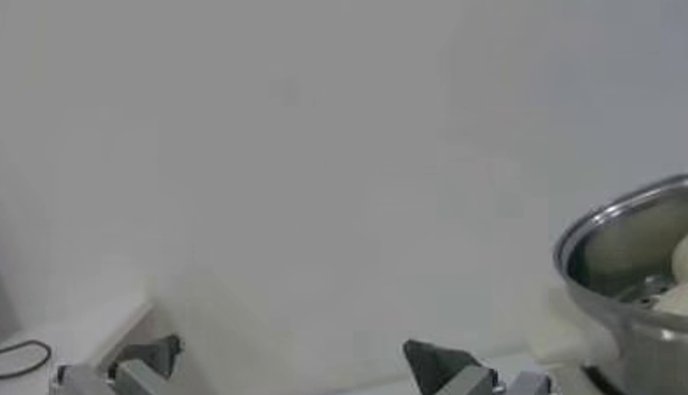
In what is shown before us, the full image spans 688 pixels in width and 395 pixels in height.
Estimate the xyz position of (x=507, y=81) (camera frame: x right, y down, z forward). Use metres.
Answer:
(0.185, -0.134, 0.692)

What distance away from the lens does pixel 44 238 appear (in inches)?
30.28

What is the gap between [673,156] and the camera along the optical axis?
0.693 metres

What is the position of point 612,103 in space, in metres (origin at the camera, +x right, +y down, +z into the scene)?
(0.298, -0.105, 0.688)

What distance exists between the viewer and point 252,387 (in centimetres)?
78.8

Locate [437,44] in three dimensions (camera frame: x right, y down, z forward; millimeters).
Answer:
(106, -178, 691)

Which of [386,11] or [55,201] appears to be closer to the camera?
[386,11]

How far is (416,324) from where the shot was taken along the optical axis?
755mm

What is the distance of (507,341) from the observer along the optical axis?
2.459 ft

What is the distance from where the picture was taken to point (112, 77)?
28.54 inches

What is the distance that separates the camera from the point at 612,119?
69.1cm

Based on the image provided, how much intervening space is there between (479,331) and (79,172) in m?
0.569

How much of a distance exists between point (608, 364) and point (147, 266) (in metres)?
0.590

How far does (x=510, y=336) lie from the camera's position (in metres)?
0.749

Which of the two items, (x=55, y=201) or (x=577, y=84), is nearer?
(x=577, y=84)

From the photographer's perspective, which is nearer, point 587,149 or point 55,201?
point 587,149

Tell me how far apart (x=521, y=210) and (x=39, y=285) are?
2.178 ft

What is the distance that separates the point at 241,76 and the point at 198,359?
0.393 metres

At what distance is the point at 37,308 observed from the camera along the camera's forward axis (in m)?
0.788

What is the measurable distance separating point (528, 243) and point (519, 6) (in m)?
0.276

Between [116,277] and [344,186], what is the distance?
345mm
